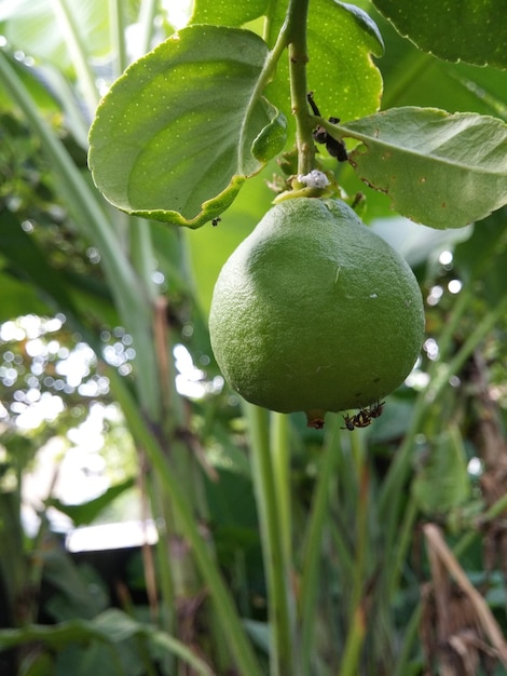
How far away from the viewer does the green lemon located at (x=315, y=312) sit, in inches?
roughly 13.9in
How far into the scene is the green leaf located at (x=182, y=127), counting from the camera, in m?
roughly 0.386m
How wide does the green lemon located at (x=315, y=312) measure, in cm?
roughly 7.1cm
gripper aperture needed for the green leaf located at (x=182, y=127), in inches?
roughly 2.3in
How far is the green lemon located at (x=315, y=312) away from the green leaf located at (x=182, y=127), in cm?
roughly 8.7cm
